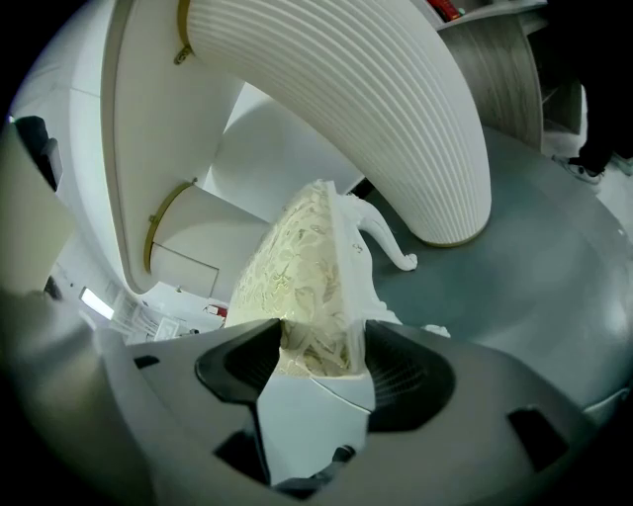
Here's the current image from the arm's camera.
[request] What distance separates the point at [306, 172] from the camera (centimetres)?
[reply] 61.4
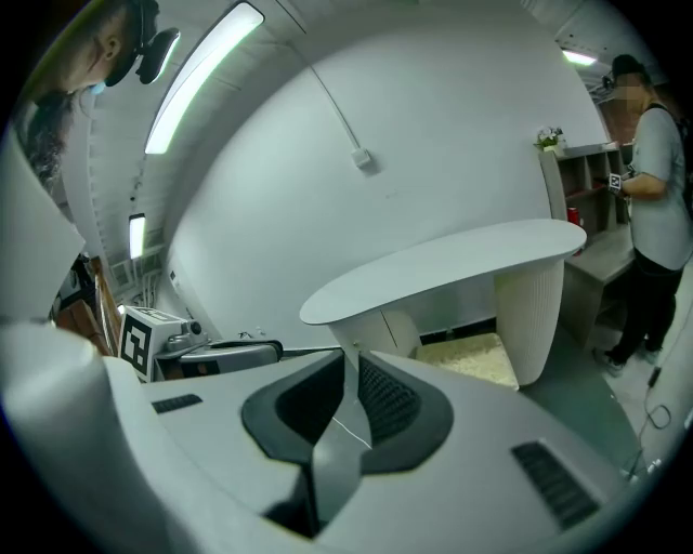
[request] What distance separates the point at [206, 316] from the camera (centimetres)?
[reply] 223.6
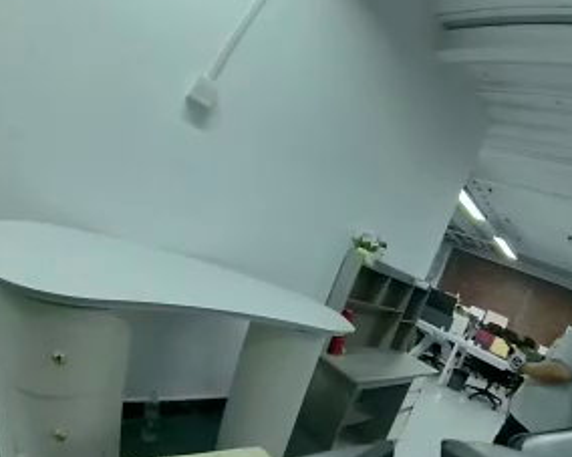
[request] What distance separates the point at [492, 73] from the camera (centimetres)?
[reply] 174.1
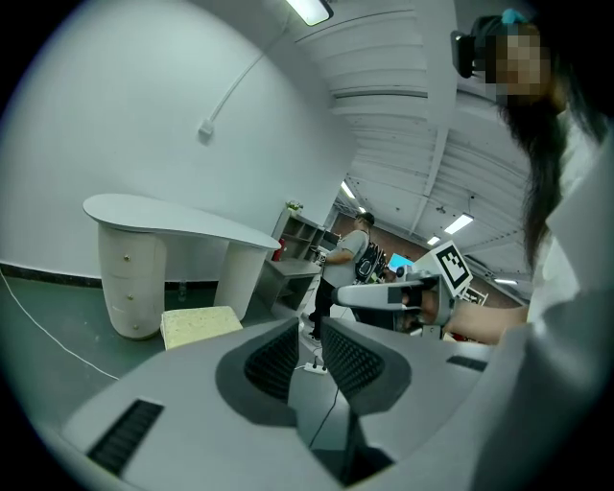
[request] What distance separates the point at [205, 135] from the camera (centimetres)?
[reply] 76.1
